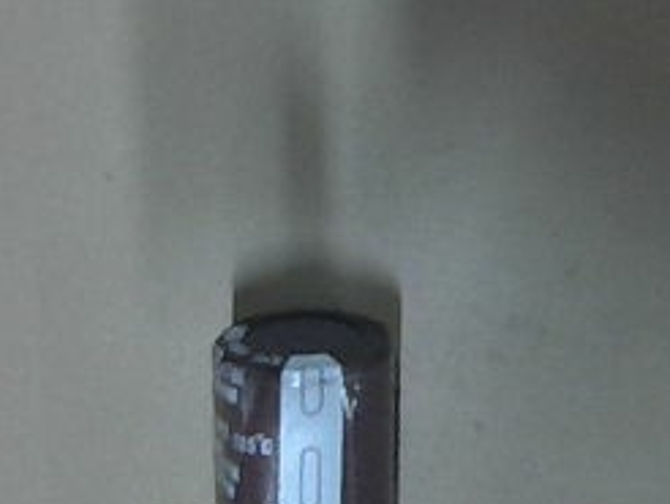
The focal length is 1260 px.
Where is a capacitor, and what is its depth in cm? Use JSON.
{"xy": [303, 377], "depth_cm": 20.1}
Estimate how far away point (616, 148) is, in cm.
22.1
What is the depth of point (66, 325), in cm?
22.9
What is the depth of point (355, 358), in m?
0.206
